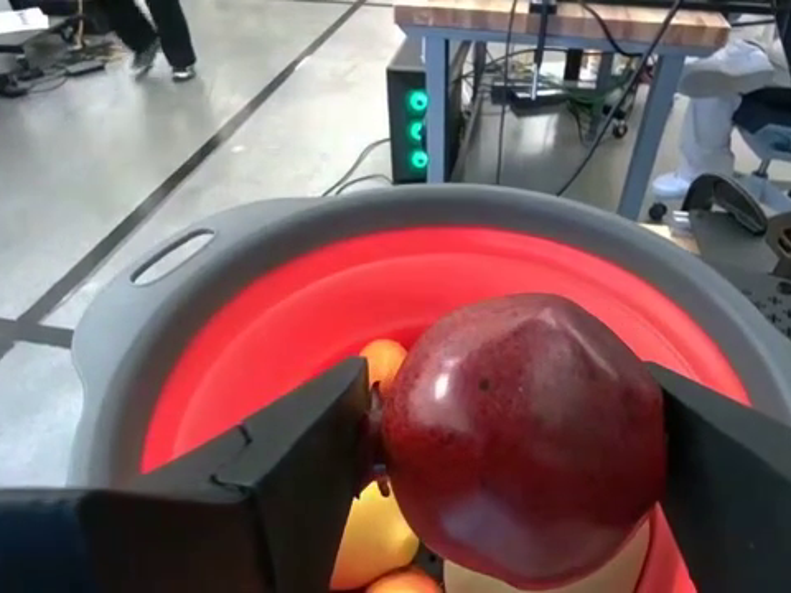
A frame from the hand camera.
width across the dark red fruit ... 1.6 inches
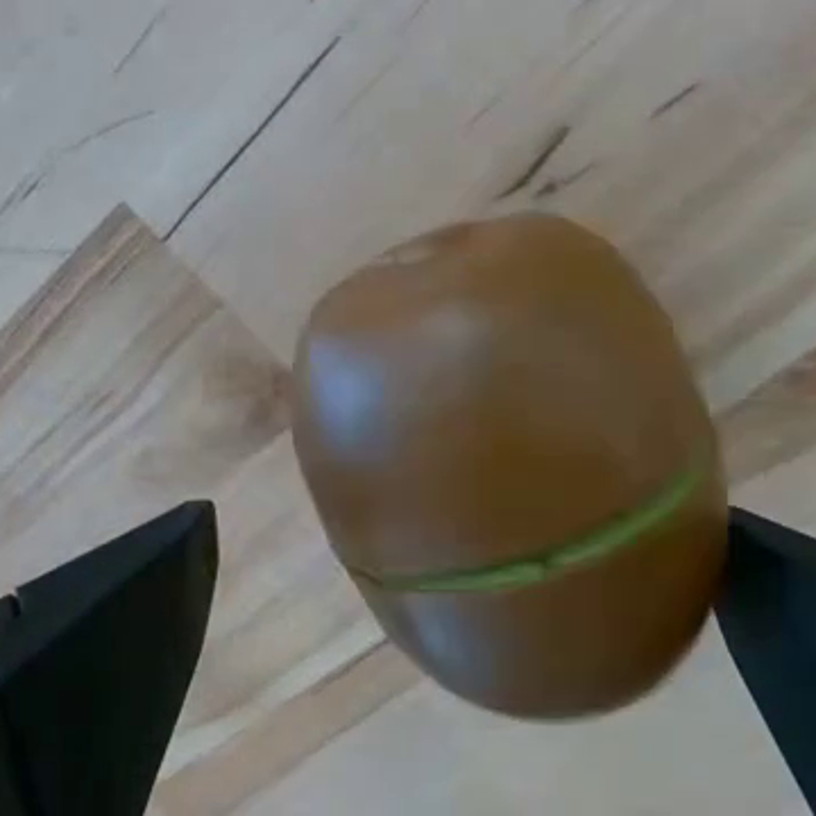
width across the brown kiwi fruit ... 2.0 inches
